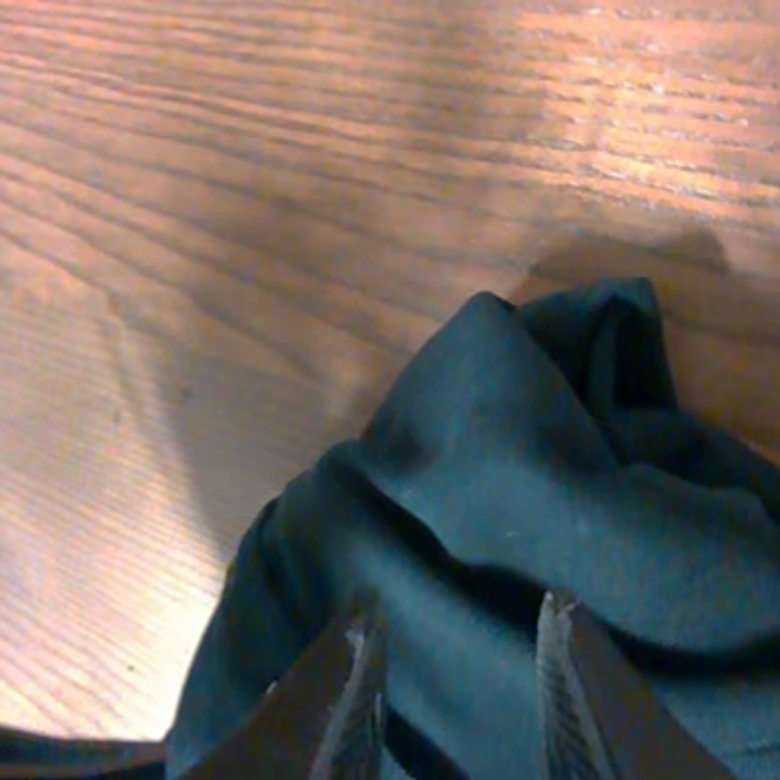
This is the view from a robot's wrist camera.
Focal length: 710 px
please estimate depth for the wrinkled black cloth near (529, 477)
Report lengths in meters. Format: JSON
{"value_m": 0.148}
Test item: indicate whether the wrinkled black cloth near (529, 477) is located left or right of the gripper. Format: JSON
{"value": "right"}
